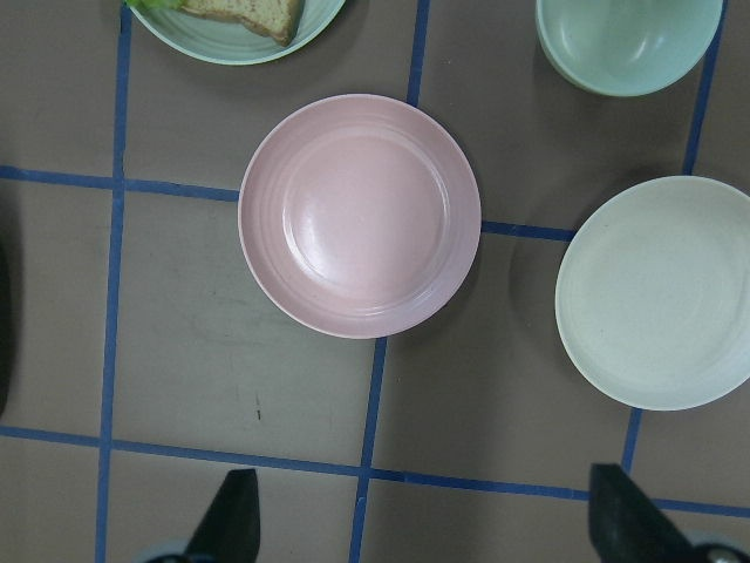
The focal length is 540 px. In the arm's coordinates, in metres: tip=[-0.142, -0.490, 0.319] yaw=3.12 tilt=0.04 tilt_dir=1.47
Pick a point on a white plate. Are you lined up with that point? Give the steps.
White plate: at (658, 294)
Spot straight below the gripper: (393, 294)
Gap right in the image ≈ 0.232 m
Gap up in the image ≈ -0.002 m
Image right, in the arm's axes = (cos(yaw), sin(yaw)) = (cos(3.12), sin(3.12)) = (-1.000, 0.022)
Image up, in the arm's axes = (-sin(yaw), cos(yaw)) = (-0.022, -1.000)
Move = gap right × image right + gap up × image up = 0.232 × (-1.000, 0.022) + (-0.002) × (-0.022, -1.000) = (-0.232, 0.007) m
Target = tip + move = (-0.142, -0.490) + (-0.232, 0.007) = (-0.374, -0.483) m
Distance to move = √((-0.232)² + 0.007²) = 0.232 m
Lined up (within 0.02 m)? 0.232 ≥ 0.02, so no
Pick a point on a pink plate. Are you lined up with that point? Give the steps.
Pink plate: at (359, 215)
Spot straight below the gripper: (393, 294)
Gap right in the image ≈ -0.030 m
Gap up in the image ≈ 0.070 m
Image right, in the arm's axes = (cos(yaw), sin(yaw)) = (cos(3.12), sin(3.12)) = (-1.000, 0.022)
Image up, in the arm's axes = (-sin(yaw), cos(yaw)) = (-0.022, -1.000)
Move = gap right × image right + gap up × image up = -0.030 × (-1.000, 0.022) + 0.070 × (-0.022, -1.000) = (0.028, -0.071) m
Target = tip + move = (-0.142, -0.490) + (0.028, -0.071) = (-0.114, -0.561) m
Distance to move = √(0.028² + (-0.071)²) = 0.076 m
Lined up (within 0.02 m)? 0.076 ≥ 0.02, so no
